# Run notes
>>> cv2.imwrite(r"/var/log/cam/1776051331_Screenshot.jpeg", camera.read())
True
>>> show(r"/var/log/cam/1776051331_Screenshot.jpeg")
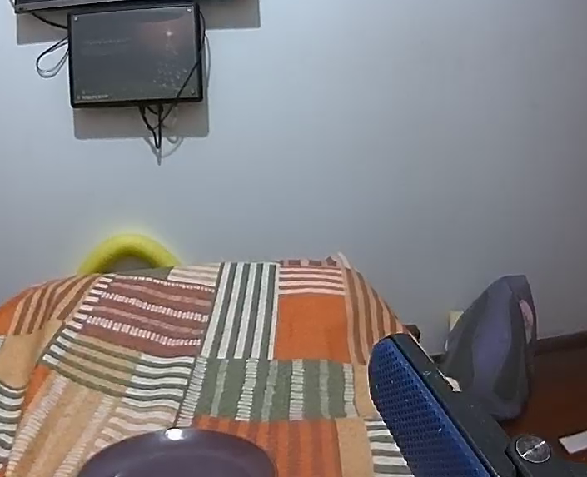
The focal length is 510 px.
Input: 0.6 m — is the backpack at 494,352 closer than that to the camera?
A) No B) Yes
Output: A) No
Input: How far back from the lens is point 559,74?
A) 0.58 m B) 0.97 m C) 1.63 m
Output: C) 1.63 m
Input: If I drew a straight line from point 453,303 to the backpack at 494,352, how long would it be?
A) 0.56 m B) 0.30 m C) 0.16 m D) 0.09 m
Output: B) 0.30 m
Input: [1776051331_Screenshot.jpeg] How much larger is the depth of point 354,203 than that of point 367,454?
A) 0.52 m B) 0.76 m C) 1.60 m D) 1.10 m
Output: D) 1.10 m
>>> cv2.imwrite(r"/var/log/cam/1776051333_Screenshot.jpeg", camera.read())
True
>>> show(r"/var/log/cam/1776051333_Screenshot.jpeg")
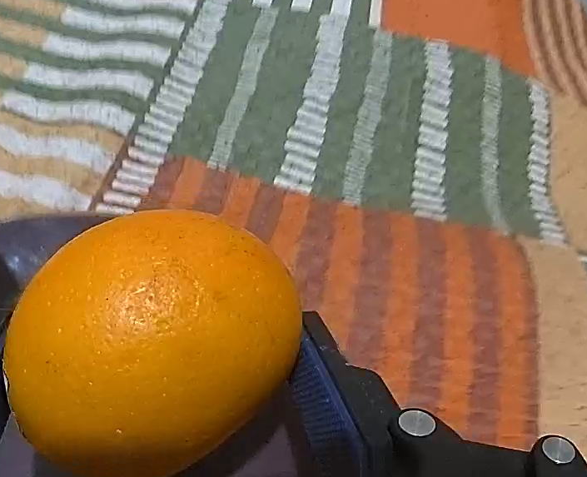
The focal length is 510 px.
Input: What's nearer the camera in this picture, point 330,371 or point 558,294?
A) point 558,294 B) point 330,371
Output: B) point 330,371
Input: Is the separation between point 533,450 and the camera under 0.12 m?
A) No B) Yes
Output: B) Yes
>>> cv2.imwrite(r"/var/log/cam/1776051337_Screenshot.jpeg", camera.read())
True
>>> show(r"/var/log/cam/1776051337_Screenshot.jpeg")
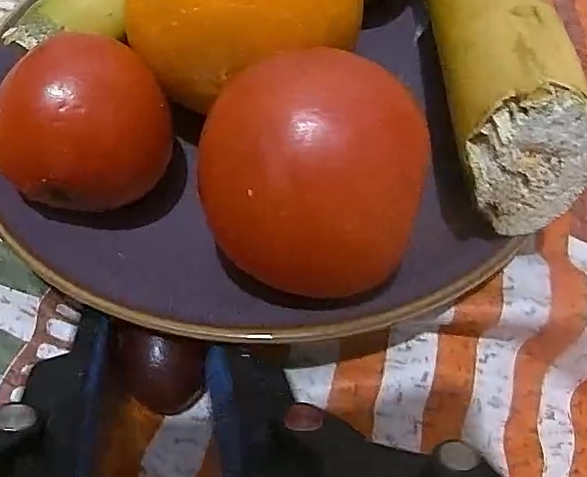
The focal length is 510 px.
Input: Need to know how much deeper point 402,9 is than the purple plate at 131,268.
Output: 0.06 m.
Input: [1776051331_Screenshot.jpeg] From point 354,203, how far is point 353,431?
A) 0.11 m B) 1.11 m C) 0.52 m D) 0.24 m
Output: B) 1.11 m
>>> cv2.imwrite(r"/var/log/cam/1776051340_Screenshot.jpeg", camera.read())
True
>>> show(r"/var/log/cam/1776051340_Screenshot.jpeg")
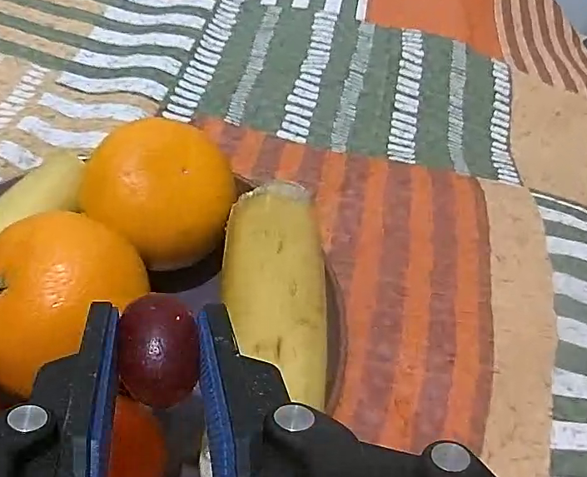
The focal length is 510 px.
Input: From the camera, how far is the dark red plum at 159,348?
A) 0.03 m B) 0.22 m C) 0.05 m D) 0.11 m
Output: D) 0.11 m
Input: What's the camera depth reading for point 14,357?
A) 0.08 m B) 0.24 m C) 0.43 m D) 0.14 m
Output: D) 0.14 m
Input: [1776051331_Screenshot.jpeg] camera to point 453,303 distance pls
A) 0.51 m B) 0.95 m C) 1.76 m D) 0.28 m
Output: C) 1.76 m
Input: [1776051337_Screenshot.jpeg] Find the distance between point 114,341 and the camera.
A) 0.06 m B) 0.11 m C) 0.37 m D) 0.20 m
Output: B) 0.11 m
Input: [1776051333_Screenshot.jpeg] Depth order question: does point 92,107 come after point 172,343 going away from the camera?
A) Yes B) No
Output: A) Yes
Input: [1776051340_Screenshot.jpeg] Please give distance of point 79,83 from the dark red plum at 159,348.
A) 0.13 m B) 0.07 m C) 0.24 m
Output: C) 0.24 m
